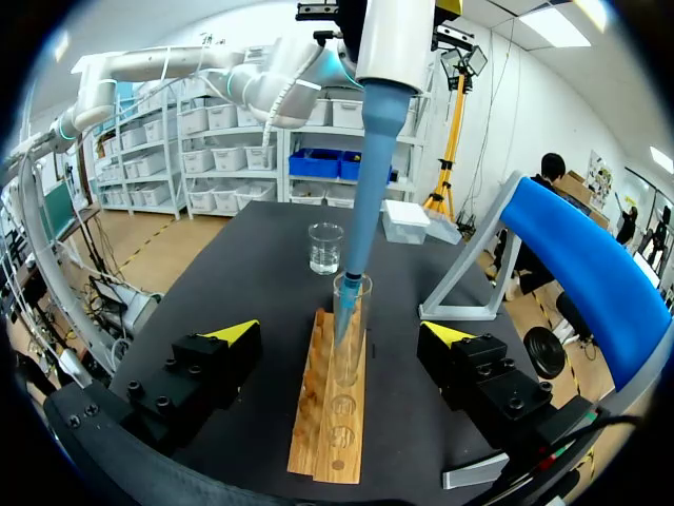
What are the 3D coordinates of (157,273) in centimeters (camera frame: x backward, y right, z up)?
(-134.2, -149.9, -22.4)

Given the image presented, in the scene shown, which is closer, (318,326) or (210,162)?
(318,326)

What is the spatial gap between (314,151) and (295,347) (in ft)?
6.96

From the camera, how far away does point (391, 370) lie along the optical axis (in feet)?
0.88

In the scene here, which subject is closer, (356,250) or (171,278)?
(356,250)

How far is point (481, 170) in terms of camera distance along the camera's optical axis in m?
2.08

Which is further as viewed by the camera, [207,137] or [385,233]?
[207,137]

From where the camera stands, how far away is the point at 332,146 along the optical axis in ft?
7.13

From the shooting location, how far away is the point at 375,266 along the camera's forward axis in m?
0.47

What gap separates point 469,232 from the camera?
2.32m

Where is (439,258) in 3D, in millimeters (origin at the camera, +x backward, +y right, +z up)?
(-508, 241, -31)

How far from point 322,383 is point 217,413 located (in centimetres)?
14.5

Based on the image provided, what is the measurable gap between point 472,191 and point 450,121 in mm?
865

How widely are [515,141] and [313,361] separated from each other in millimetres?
2987

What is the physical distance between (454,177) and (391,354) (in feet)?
7.91

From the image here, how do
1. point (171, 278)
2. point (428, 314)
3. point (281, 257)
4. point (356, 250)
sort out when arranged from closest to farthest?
1. point (356, 250)
2. point (428, 314)
3. point (281, 257)
4. point (171, 278)

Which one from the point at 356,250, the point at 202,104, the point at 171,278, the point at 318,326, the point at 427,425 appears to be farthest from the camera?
the point at 202,104

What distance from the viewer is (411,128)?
1858 millimetres

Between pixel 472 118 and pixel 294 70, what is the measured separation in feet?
7.91

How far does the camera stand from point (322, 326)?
310 millimetres

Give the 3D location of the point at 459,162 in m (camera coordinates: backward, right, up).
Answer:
(-2.079, 1.302, 0.915)

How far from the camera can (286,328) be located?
317 millimetres

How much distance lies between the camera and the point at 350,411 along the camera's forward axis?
0.492 feet
